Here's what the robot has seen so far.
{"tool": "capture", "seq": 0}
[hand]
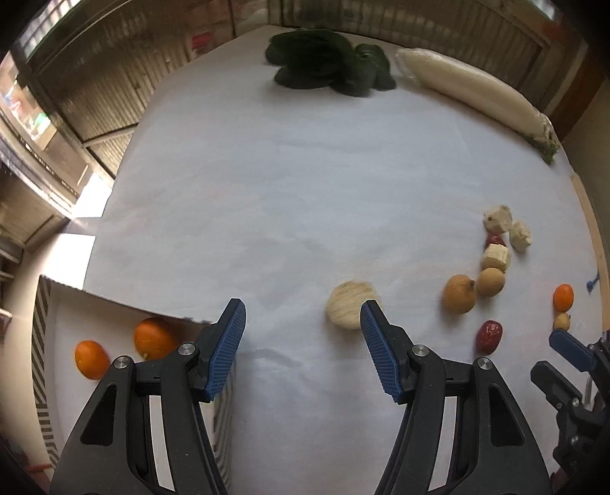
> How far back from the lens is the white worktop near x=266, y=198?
roughly 18.2 centimetres
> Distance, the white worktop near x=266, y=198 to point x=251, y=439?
roughly 18.1 centimetres
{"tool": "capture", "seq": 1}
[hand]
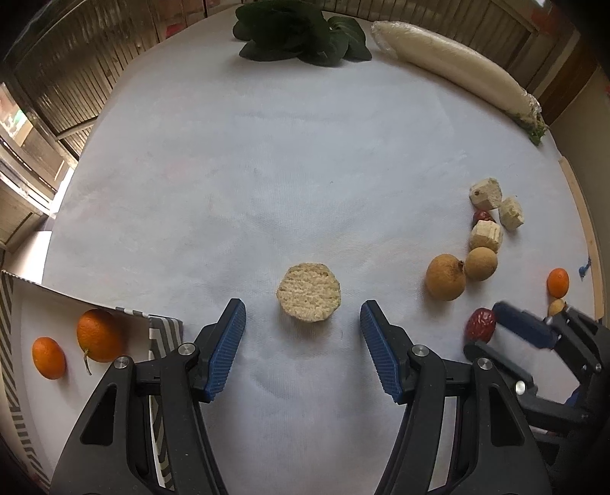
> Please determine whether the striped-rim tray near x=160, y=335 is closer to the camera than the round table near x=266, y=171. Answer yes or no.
yes
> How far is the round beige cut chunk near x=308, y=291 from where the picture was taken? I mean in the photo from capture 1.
roughly 11.1 centimetres
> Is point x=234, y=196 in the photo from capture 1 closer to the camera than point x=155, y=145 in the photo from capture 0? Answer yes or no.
yes
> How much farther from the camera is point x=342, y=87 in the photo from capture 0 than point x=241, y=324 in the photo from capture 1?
12.0 centimetres
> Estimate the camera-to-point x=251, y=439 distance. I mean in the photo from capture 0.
roughly 11.8 centimetres
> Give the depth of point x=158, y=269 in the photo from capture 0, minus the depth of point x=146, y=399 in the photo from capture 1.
10.1 centimetres
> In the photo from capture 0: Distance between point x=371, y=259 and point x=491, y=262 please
roughly 10.6 centimetres
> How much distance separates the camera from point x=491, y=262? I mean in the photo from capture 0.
roughly 14.6 centimetres
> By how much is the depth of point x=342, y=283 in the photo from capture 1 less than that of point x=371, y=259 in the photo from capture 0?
3.1 centimetres
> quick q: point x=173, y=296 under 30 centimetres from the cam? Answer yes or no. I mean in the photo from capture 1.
yes
